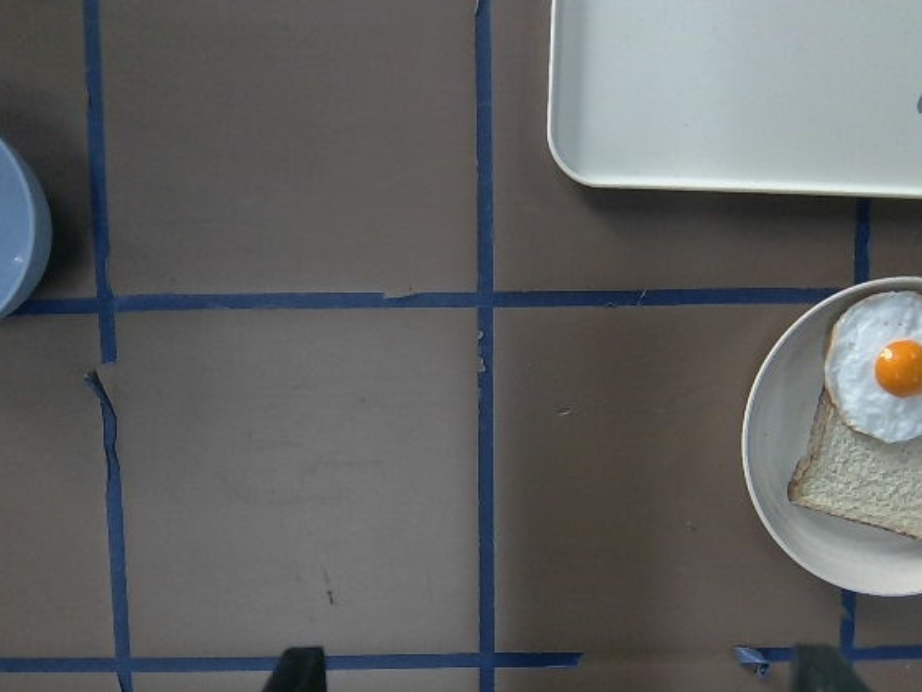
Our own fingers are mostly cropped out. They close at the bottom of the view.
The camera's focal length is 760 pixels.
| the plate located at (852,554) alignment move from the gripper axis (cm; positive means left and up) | [-21.5, -8.3] |
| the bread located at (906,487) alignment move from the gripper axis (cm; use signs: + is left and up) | [-24.4, -3.8] |
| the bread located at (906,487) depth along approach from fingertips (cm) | 31.7 |
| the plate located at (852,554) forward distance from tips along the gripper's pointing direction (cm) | 32.1 |
